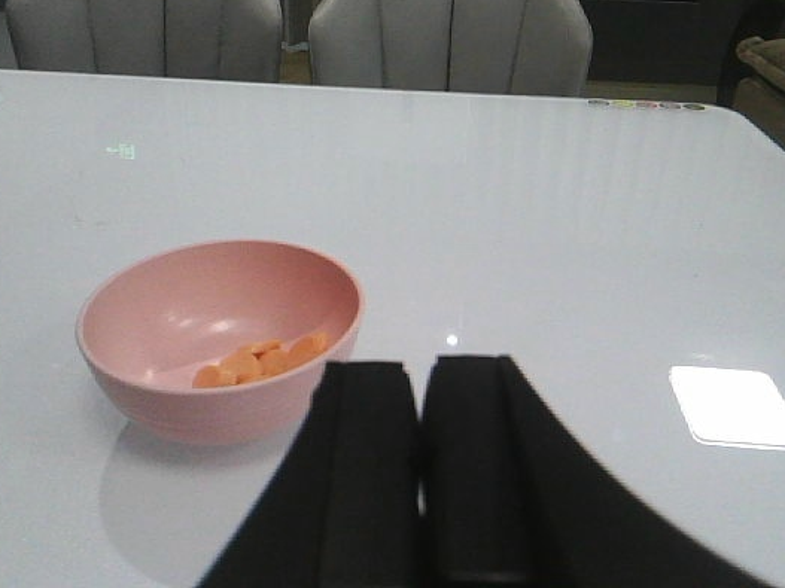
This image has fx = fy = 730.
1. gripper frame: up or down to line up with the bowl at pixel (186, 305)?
Move down.
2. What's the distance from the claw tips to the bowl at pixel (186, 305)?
That's about 30.5 cm.
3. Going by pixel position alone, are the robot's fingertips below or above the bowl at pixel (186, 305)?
The robot's fingertips appear below the bowl at pixel (186, 305) in the picture.
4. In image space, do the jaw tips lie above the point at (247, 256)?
No.
